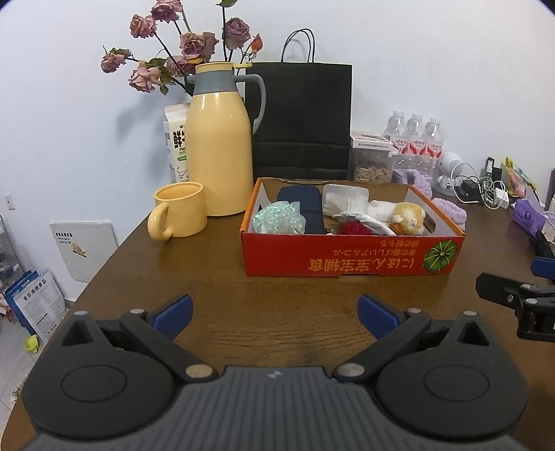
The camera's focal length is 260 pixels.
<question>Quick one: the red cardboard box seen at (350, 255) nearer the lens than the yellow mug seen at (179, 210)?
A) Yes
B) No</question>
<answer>A) Yes</answer>
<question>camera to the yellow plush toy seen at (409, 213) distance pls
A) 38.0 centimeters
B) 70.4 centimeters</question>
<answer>A) 38.0 centimeters</answer>
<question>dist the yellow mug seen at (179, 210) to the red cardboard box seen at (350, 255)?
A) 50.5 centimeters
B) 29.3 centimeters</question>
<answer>B) 29.3 centimeters</answer>
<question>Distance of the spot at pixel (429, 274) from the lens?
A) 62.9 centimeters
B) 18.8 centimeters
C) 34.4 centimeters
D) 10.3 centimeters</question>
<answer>C) 34.4 centimeters</answer>
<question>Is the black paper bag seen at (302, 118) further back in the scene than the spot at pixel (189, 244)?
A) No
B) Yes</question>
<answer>B) Yes</answer>
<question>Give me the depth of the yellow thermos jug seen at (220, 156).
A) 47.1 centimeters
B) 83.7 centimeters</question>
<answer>A) 47.1 centimeters</answer>
